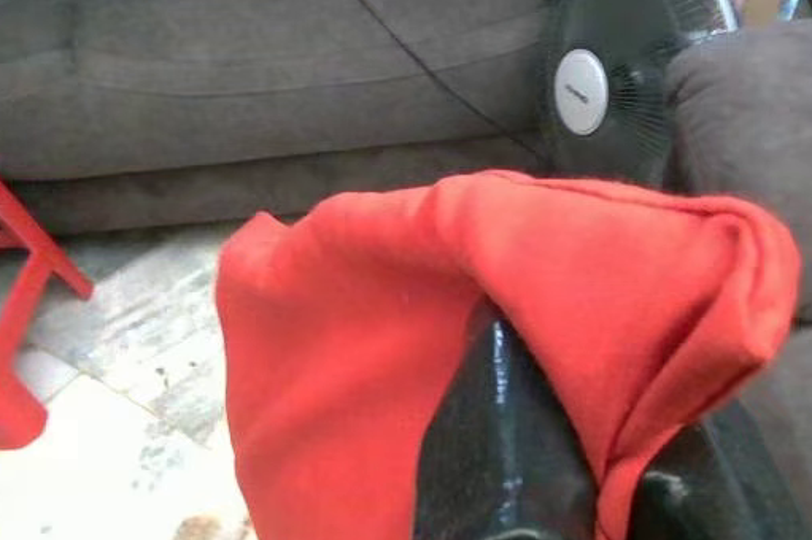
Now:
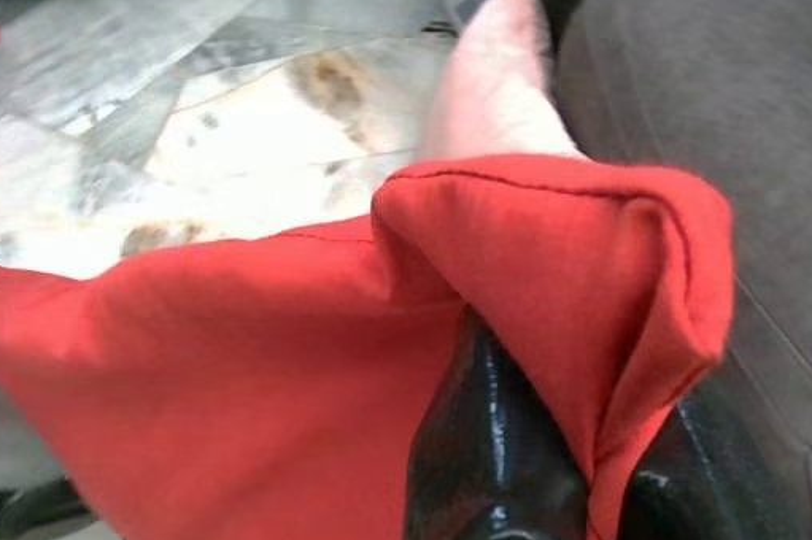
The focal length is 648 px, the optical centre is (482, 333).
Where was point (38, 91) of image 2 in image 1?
[117, 350]
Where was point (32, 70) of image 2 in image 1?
[115, 327]
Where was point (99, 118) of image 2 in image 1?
[171, 382]
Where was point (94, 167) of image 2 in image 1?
[156, 440]
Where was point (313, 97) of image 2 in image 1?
hidden
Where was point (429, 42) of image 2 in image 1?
hidden
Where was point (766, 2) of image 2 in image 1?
out of view
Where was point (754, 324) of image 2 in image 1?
out of view
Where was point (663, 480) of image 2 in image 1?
on the gripper
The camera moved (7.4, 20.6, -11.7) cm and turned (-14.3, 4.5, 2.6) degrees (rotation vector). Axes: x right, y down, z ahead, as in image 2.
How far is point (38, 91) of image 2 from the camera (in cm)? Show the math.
In image 1: (117, 350)
Lens distortion: small
Without the rotation = (117, 350) rotated by (14.3, -4.5, -2.6) degrees = (35, 202)
Parallax in y = 202 - 91 = 111 px
Pixels from centre = 202 - 333 = -131 px
Depth = (focal length * move down - pixels from centre * move ahead) / parallax = (648 * 20.6 - (-131) * (-11.7)) / 111 = (13348.8 - 1532.7) / 111 = 11816.1 / 111 = 106.5 cm
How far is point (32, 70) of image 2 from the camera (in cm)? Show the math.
In image 1: (115, 327)
Lens distortion: small
Without the rotation = (115, 327) rotated by (14.3, -4.5, -2.6) degrees = (27, 176)
Parallax in y = 176 - 70 = 106 px
Pixels from centre = 176 - 333 = -157 px
Depth = (focal length * move down - pixels from centre * move ahead) / parallax = (648 * 20.6 - (-157) * (-11.7)) / 106 = (13348.8 - 1836.9) / 106 = 11511.9 / 106 = 108.6 cm
